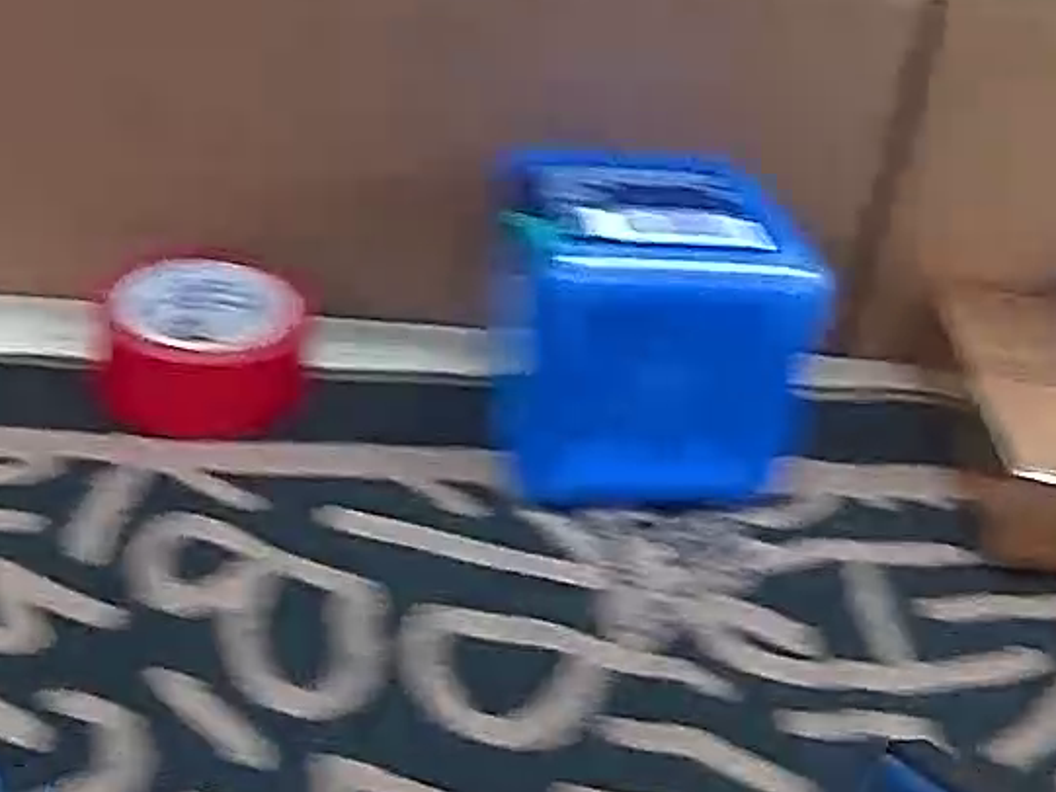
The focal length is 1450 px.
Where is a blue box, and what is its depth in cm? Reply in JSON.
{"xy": [660, 301], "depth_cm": 26.5}
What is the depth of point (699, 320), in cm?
26.8
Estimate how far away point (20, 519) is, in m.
0.27
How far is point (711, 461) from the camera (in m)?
0.29
